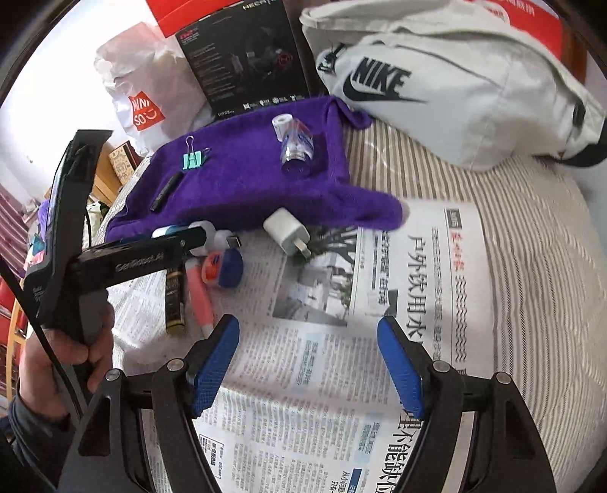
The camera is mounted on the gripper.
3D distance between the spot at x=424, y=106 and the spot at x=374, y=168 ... 10 centimetres.
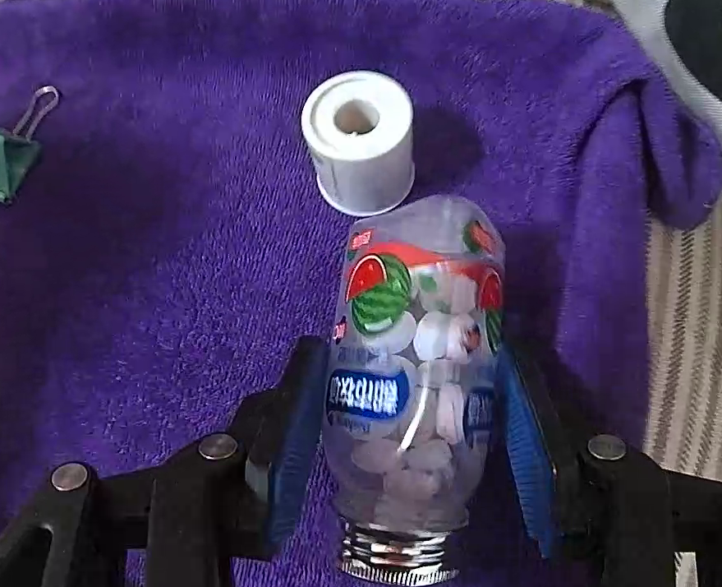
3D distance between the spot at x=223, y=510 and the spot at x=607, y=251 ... 10 centimetres.
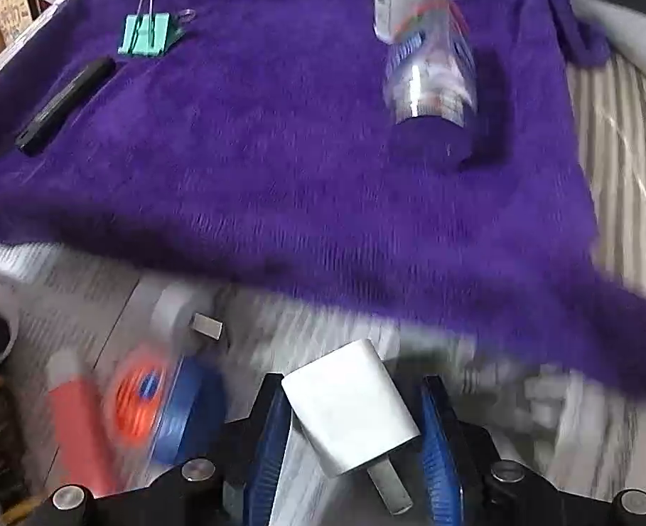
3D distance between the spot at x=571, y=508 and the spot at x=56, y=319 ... 19 centimetres.
